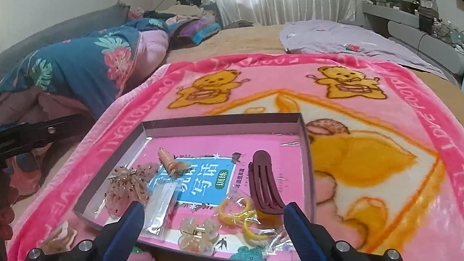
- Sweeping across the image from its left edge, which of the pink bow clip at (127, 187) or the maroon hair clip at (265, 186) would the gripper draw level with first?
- the pink bow clip
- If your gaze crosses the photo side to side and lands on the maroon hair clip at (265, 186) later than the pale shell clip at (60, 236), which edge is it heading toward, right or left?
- right
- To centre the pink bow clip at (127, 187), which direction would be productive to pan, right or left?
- left
